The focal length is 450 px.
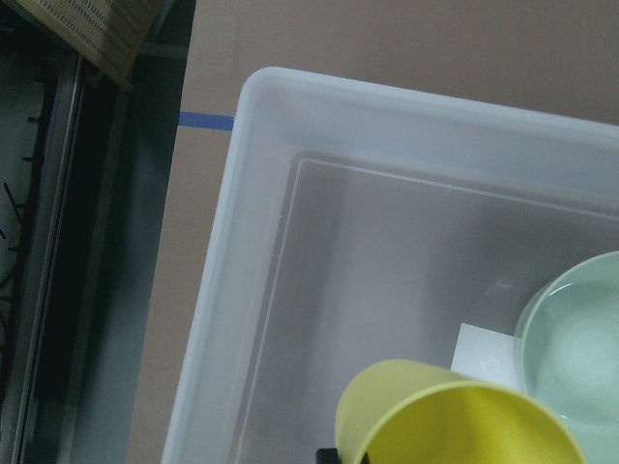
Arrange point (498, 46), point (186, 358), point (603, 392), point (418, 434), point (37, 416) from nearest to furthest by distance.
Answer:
point (186, 358) → point (418, 434) → point (603, 392) → point (498, 46) → point (37, 416)

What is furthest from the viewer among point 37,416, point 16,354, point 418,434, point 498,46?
point 37,416

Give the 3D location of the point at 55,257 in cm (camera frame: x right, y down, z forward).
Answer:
(-58.8, 5.3, 103.9)

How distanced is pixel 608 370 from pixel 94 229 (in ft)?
3.648

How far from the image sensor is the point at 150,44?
1.144 meters

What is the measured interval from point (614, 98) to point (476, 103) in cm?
15.5

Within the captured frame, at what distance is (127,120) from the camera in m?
1.132

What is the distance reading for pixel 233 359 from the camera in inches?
10.62

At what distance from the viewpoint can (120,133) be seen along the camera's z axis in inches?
44.58

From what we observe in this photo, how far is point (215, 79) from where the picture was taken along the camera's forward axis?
0.304 meters

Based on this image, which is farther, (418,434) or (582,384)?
(582,384)

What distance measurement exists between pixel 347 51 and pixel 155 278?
198 mm

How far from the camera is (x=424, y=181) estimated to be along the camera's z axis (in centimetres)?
28.6

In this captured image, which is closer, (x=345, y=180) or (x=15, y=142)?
(x=345, y=180)

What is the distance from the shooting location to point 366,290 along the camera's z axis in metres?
0.285

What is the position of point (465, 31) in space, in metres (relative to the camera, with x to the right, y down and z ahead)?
(0.101, -0.132, 0.291)

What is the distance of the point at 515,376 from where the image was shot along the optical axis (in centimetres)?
27.3

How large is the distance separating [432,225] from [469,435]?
0.401ft

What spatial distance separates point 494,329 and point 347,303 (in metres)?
0.091

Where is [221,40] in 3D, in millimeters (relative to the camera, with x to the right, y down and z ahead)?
(-60, -132, 305)

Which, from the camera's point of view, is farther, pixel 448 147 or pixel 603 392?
pixel 603 392

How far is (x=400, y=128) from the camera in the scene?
0.746ft

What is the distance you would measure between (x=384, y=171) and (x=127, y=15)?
1.026 m
